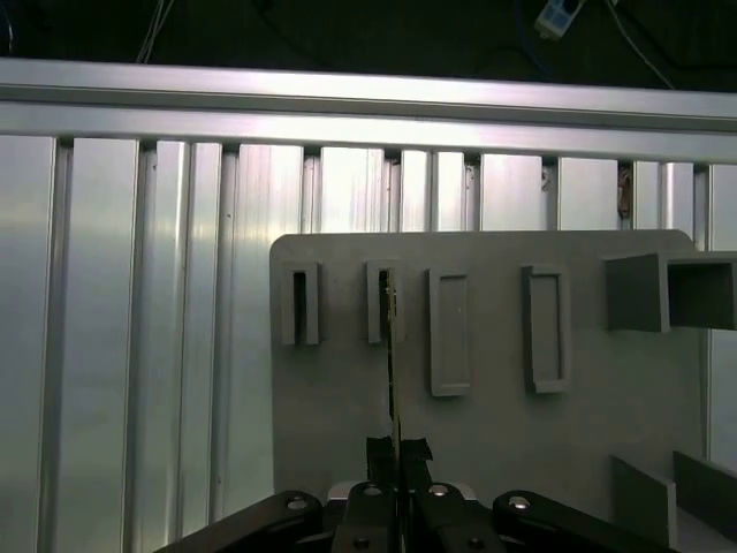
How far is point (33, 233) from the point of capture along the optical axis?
0.217 meters

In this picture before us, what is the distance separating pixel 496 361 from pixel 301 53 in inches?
41.47

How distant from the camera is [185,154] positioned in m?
0.223

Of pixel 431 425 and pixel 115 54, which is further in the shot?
pixel 115 54

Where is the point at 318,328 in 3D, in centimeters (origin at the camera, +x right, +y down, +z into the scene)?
(-2.1, 2.0, 19.6)

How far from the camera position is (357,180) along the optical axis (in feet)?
0.738

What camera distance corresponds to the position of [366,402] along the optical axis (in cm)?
21.3

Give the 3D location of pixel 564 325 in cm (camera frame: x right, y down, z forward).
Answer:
(9.0, 2.0, 20.7)

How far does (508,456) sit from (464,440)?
0.89 inches

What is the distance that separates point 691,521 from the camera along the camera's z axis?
201 mm

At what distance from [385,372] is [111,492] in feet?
0.468

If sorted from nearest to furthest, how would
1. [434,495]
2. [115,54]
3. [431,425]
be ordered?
[434,495], [431,425], [115,54]

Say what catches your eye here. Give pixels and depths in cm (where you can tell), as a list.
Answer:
- grey slotted block (375, 302): 20.7 cm
- ram (392, 347)
- grey fixture plate (495, 438): 21.5 cm

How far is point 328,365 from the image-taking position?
0.213 metres

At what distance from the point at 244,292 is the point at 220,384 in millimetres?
46

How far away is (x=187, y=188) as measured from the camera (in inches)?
8.77

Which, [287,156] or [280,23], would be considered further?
[280,23]

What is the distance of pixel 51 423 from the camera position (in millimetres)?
215
